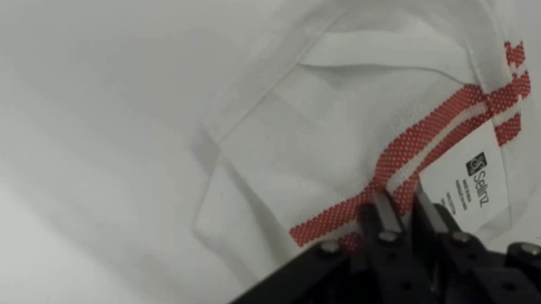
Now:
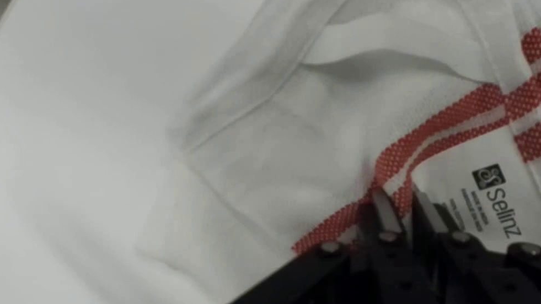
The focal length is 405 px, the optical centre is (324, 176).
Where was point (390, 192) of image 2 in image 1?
moved
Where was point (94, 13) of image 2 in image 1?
out of view
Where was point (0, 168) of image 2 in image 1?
out of view
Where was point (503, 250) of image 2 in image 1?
moved
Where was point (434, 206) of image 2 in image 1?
on the gripper
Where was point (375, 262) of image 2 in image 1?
on the gripper
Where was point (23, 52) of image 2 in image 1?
out of view
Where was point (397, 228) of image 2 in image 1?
on the gripper
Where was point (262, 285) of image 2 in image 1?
on the gripper
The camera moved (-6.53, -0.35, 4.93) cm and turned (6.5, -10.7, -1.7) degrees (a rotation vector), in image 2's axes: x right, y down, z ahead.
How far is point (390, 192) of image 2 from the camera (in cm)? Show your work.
Match in image 1: it moved, so can't triangulate
Depth ≈ 16.8 cm
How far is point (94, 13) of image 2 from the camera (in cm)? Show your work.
Match in image 1: out of view, so can't triangulate
Depth ≈ 17.7 cm
